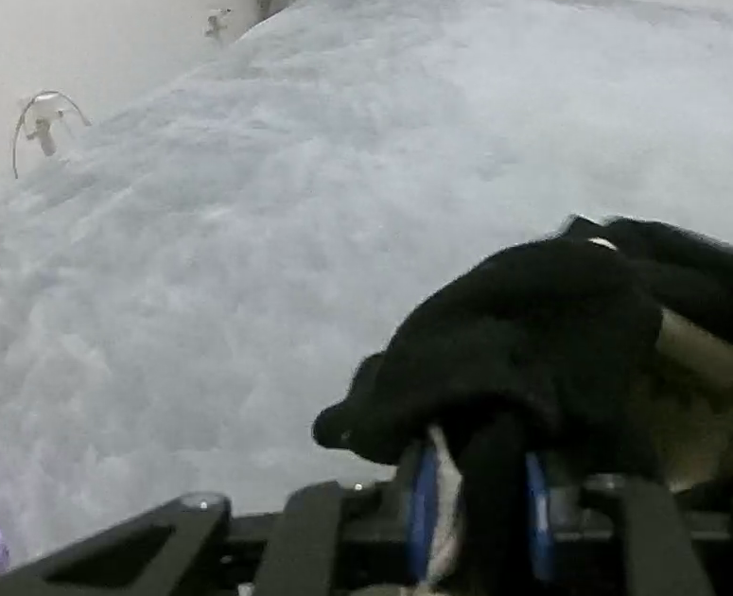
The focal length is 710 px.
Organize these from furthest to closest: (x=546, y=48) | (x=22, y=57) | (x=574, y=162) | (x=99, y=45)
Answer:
(x=99, y=45) → (x=22, y=57) → (x=546, y=48) → (x=574, y=162)

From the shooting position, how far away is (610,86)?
753 mm

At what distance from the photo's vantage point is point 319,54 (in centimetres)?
88.3

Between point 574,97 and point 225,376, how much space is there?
530 mm

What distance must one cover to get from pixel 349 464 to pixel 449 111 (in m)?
0.467

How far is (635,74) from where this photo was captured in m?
0.802

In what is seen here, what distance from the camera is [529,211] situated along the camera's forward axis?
1.593 feet

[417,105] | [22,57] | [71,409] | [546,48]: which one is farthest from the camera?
[22,57]

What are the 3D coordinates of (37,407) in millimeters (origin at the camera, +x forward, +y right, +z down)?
(326, -168, 54)

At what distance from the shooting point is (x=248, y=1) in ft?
7.254

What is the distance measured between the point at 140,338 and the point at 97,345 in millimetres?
25

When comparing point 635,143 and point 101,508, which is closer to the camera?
point 101,508

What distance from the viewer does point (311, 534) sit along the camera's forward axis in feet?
0.288

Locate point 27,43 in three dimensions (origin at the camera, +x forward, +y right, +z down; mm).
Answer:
(1282, -725, -515)

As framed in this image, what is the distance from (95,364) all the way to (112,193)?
0.212 m

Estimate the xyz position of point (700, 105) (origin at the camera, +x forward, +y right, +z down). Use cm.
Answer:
(69.5, 36.3, -21.5)

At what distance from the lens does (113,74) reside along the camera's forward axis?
1.598 meters

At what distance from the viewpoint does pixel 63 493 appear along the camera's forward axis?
0.918 ft

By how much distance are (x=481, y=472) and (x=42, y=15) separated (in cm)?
151.6

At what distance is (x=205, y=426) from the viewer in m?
0.316

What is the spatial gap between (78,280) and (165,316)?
0.082 meters

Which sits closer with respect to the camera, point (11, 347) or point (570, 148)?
point (11, 347)

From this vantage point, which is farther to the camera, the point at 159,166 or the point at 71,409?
the point at 159,166
